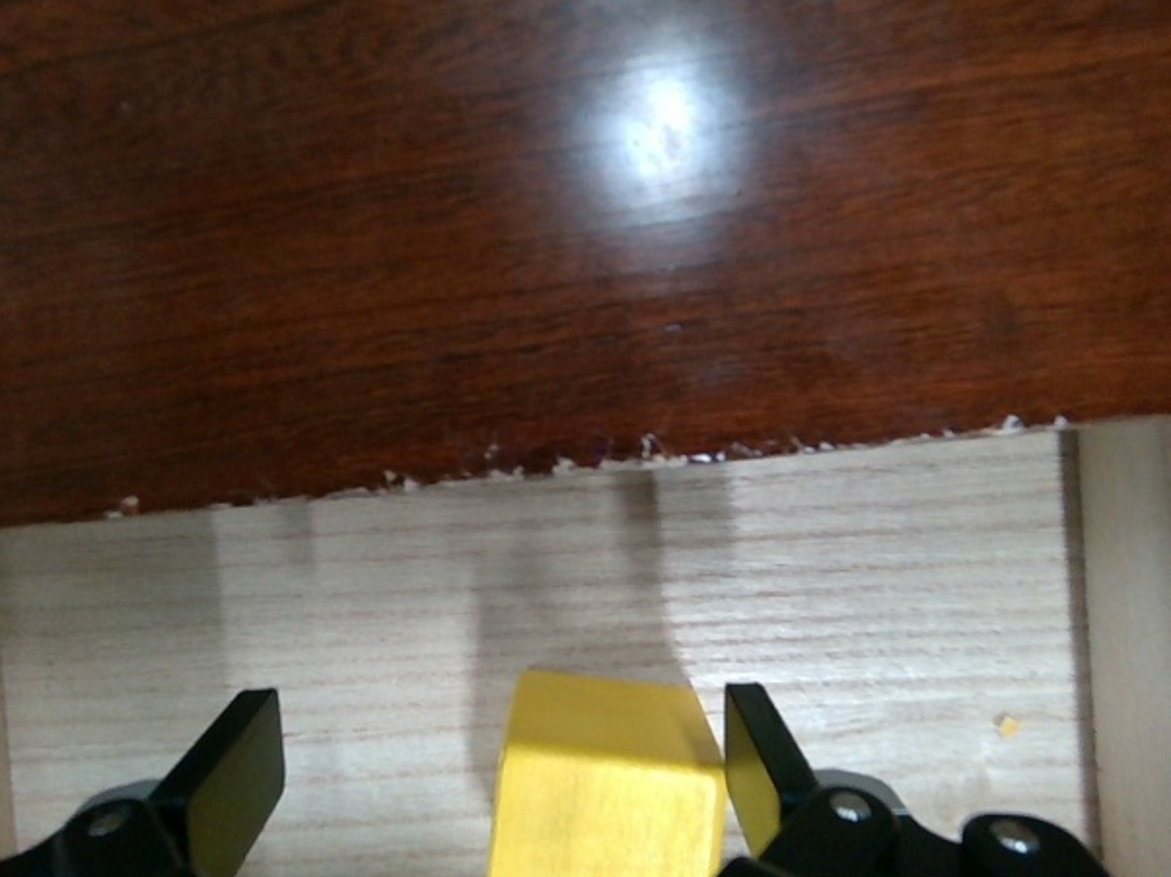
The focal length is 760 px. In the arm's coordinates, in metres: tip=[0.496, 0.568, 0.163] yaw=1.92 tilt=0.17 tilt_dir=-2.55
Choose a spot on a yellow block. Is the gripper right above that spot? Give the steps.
Yellow block: at (609, 798)
Going straight down, the gripper lands at: (519, 650)
Gap right in the image ≈ 0.022 m
Gap up in the image ≈ -0.019 m
Image right, in the arm's axes = (cos(yaw), sin(yaw)) = (cos(1.92), sin(1.92)) = (-0.342, 0.940)
Image up, in the arm's axes = (-sin(yaw), cos(yaw)) = (-0.940, -0.342)
Move = gap right × image right + gap up × image up = 0.022 × (-0.342, 0.940) + (-0.019) × (-0.940, -0.342) = (0.010, 0.027) m
Target = tip + move = (0.496, 0.568) + (0.010, 0.027) = (0.506, 0.595) m
Distance to move = √(0.010² + 0.027²) = 0.029 m
Lined up (within 0.02 m)? 0.029 ≥ 0.02, so no
